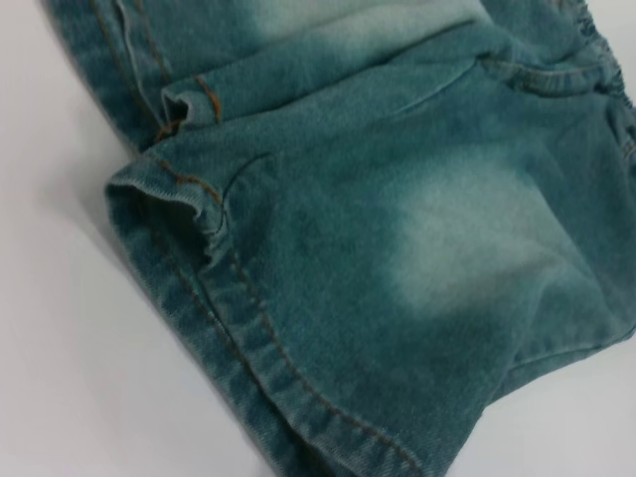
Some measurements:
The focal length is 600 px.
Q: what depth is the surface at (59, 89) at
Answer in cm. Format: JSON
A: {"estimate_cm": 21.8}
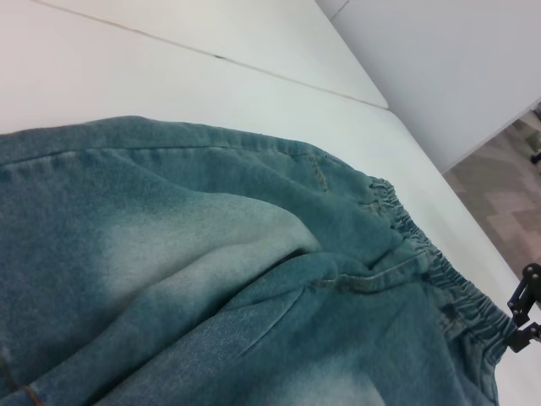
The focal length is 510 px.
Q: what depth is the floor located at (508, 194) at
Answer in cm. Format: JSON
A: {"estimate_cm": 371.8}
